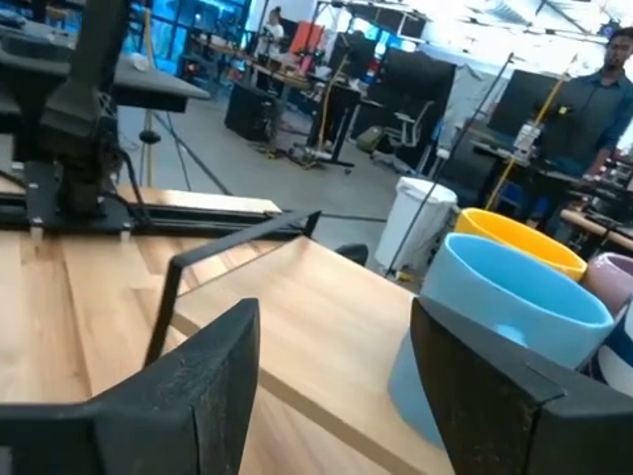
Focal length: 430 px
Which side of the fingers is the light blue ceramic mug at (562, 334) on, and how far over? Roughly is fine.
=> right by 0.10 m
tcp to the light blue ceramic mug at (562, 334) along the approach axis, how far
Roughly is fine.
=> approx. 0.06 m
